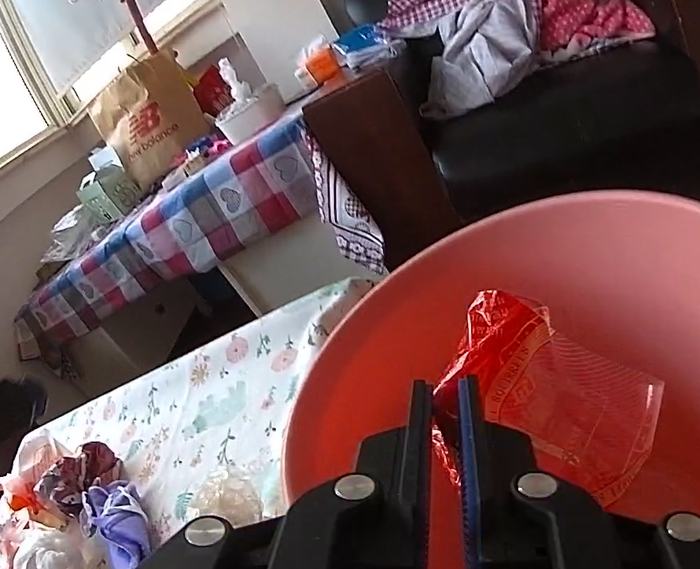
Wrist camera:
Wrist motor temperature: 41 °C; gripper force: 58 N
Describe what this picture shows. A gripper reaches into a large round tub with a crumpled, partly clear wrapper in it, in a room with cloth-covered tables, a paper shopping bag and a dark sofa with clothes on it.
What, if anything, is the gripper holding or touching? The gripper appears to have its jaws on a shiny red plastic wrapper.
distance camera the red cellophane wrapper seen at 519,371 approx. 133 mm
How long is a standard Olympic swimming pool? 50 metres
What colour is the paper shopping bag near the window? The paper shopping bag is brown.
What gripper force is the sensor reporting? The gripper force reading is 58 N.
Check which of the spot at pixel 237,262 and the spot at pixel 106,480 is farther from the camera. the spot at pixel 237,262
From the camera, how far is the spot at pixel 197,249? approx. 1109 mm
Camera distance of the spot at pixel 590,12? approx. 817 mm
